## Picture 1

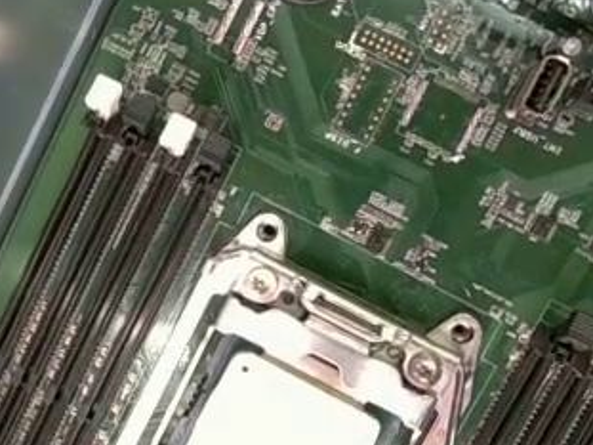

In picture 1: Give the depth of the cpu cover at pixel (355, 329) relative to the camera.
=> 0.191 meters
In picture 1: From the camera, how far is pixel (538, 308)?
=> 0.195 meters
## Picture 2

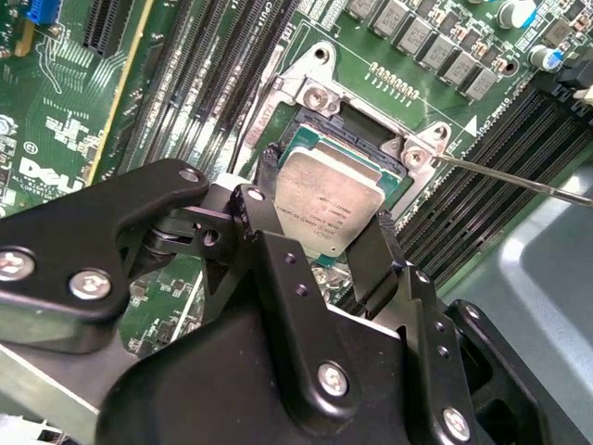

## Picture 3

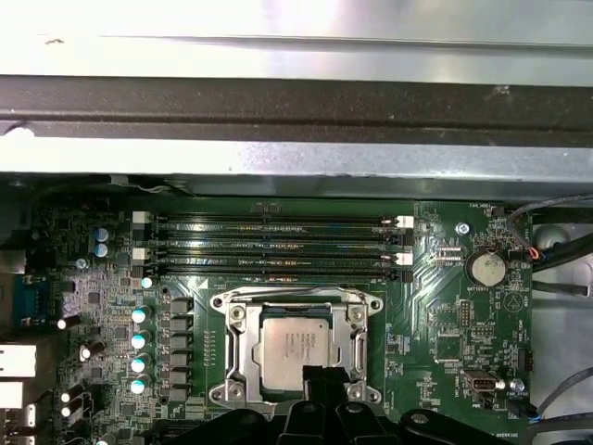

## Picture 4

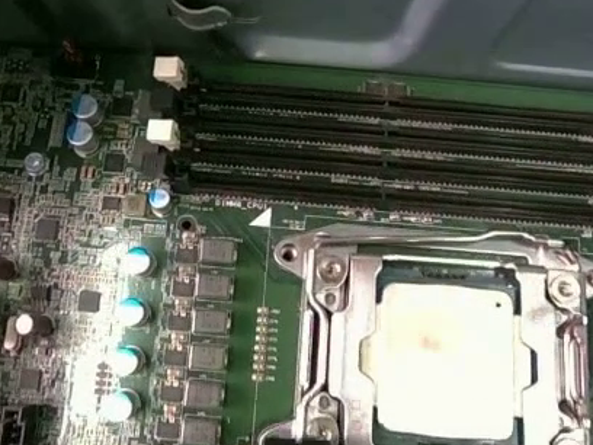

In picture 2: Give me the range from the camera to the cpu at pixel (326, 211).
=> 0.146 meters
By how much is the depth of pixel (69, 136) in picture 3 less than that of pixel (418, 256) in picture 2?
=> 0.106 meters
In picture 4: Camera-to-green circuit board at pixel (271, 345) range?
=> 0.171 meters
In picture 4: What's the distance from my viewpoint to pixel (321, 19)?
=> 0.173 meters
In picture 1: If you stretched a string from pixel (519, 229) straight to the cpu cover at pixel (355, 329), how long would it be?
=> 0.048 meters
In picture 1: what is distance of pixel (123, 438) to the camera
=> 0.200 meters
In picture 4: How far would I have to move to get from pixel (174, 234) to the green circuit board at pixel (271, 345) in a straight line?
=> 0.044 meters
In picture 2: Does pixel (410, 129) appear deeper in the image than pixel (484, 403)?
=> yes
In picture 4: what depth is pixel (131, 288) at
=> 0.171 meters
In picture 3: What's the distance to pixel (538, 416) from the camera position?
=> 0.198 meters
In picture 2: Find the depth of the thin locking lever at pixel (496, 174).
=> 0.118 meters
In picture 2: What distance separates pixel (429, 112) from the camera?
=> 0.141 meters
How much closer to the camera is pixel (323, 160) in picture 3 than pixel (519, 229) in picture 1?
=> 0.123 meters
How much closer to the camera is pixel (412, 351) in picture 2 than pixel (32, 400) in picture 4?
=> 0.077 meters
